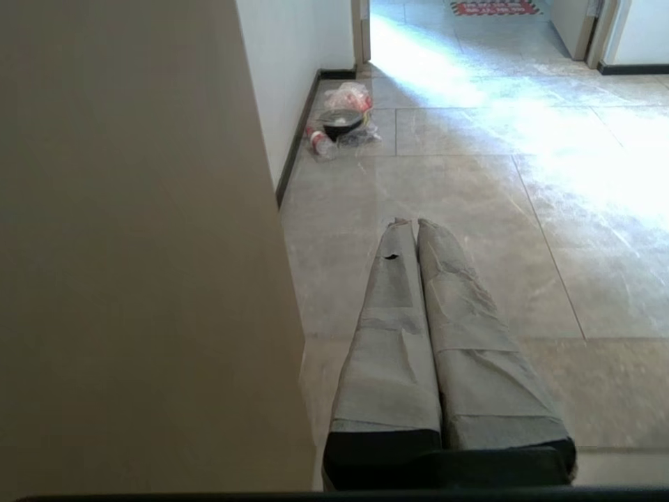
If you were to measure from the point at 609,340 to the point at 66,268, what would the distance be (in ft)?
3.374

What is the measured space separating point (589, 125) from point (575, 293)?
38.49 inches

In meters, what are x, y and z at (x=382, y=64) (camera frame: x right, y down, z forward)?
(0.256, -0.976, 2.383)

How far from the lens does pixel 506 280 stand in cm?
109.6

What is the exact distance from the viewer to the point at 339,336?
1008mm

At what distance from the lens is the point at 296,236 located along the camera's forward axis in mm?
1300

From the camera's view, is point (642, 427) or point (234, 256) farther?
point (642, 427)

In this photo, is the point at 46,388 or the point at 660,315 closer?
the point at 46,388

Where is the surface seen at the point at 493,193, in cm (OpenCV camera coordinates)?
(49.9, -18.0, 139.3)

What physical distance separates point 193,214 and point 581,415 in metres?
0.802

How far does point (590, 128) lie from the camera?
167.7 cm

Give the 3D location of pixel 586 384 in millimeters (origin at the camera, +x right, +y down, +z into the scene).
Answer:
(499, 265, 855)

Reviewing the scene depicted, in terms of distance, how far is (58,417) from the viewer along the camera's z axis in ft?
0.678

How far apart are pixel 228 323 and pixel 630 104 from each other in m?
2.052

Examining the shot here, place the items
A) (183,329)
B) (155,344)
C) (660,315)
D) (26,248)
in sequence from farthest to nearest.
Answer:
(660,315) > (183,329) > (155,344) > (26,248)

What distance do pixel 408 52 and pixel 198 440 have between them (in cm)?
254.0

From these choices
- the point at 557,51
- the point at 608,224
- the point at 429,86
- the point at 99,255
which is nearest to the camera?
the point at 99,255

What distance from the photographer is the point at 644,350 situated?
0.900 meters

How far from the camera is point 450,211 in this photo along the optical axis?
4.370 feet

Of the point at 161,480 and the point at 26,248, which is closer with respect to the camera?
the point at 26,248

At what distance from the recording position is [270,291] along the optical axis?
56.3 cm

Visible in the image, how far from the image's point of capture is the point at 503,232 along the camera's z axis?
1242 millimetres

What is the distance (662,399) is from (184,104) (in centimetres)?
96.0
